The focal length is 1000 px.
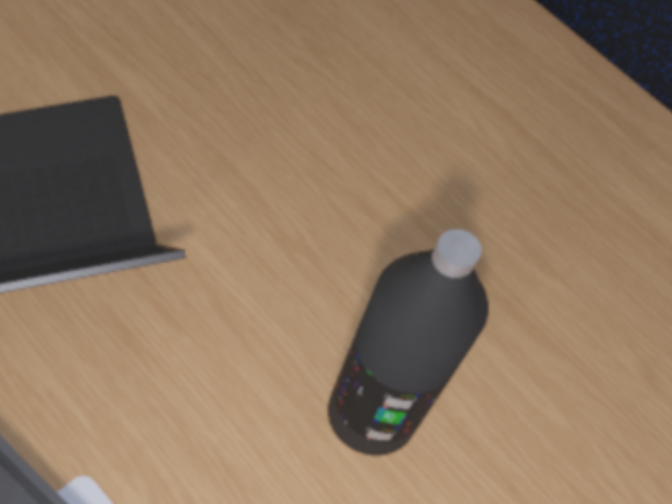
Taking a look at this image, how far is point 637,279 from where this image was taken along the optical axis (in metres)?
1.115

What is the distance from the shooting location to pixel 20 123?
1083mm

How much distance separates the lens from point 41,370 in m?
0.950

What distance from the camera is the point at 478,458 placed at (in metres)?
0.980

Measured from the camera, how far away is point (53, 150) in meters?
1.071

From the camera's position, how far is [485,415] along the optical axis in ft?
3.297

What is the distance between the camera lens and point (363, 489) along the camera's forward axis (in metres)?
0.944
